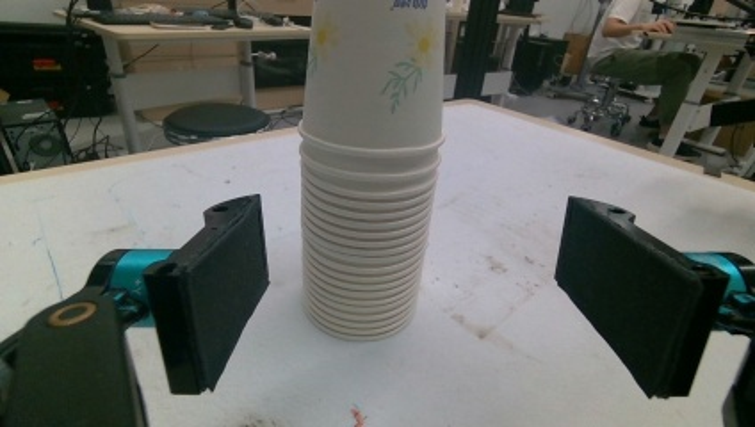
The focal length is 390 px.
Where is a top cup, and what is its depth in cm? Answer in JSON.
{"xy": [373, 93], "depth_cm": 15.7}
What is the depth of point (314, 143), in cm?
17.5
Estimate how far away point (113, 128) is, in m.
2.093
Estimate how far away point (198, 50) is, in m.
1.840
